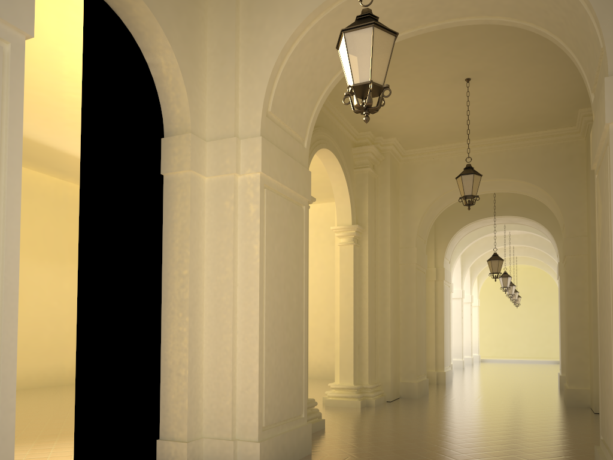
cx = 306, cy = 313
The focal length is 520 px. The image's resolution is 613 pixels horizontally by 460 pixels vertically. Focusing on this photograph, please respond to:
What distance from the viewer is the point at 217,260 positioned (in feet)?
20.6

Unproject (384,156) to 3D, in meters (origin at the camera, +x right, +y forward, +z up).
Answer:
(2.00, 13.40, 4.01)

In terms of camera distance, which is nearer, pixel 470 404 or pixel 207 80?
pixel 207 80

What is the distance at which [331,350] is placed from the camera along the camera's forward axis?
19.6 metres

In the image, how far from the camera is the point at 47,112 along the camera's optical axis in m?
12.0

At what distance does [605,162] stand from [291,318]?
3920 mm

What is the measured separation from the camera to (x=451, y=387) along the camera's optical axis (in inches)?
657

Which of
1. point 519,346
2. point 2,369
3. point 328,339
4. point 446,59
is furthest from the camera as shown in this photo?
point 519,346

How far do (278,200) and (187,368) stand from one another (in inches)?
93.7

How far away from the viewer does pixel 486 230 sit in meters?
22.6

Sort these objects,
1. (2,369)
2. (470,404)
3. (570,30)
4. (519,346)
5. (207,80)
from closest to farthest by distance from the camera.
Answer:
(2,369) → (570,30) → (207,80) → (470,404) → (519,346)

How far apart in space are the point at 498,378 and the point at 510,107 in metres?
11.7

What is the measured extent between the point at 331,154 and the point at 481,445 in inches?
267

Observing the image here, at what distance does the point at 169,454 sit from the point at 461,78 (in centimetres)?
866

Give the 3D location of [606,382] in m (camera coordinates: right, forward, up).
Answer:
(3.00, 5.26, -0.69)

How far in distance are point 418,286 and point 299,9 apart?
923 cm

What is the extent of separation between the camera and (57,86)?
10.7m

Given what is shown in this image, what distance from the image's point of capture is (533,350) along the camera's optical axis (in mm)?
37142

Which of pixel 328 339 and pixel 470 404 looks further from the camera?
pixel 328 339

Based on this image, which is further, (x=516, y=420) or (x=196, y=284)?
(x=516, y=420)

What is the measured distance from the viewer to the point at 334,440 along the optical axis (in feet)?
27.1

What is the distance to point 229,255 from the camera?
6.21m

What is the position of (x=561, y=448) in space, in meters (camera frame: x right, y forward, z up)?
(3.77, 7.75, -1.99)
